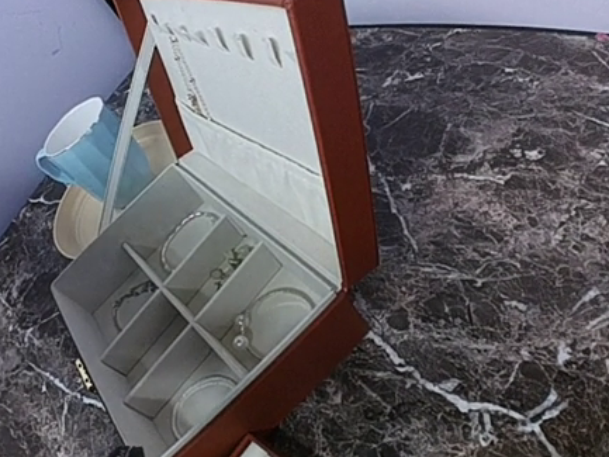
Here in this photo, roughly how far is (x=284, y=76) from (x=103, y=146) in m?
0.272

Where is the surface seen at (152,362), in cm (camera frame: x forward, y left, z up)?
(37.5, 12.4, -11.1)

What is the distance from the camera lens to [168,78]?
38.5 centimetres

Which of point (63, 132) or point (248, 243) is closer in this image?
point (248, 243)

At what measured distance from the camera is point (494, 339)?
0.951ft

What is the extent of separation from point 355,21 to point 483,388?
48.1cm

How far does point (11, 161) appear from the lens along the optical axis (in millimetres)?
662

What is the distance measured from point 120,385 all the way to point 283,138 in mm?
229

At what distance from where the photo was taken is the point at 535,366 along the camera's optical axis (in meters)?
0.269

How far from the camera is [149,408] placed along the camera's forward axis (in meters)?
0.337

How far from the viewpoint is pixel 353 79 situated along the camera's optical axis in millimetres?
212

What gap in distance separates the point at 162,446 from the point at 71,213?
0.344 metres

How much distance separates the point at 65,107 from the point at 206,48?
0.549 metres

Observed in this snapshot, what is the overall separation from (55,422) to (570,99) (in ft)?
1.794

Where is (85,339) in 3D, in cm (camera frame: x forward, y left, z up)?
(36.2, 17.9, -9.3)

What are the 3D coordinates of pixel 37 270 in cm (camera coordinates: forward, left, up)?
(52.9, 32.8, -5.3)

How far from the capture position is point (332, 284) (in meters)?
0.290

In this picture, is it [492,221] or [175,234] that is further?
[175,234]

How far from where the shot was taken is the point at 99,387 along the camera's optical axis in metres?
0.310

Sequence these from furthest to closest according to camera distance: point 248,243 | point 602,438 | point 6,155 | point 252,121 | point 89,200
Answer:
point 6,155, point 89,200, point 248,243, point 252,121, point 602,438

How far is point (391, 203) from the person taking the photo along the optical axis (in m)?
0.385

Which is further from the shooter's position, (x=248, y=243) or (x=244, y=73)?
(x=248, y=243)

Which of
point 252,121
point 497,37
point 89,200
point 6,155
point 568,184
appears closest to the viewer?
point 252,121
